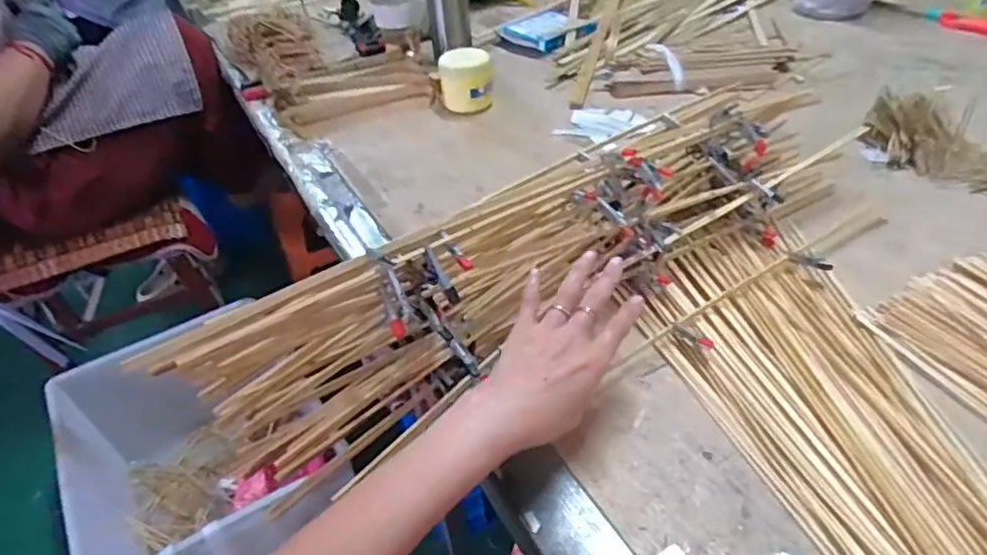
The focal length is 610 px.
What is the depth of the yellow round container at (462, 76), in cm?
98.2
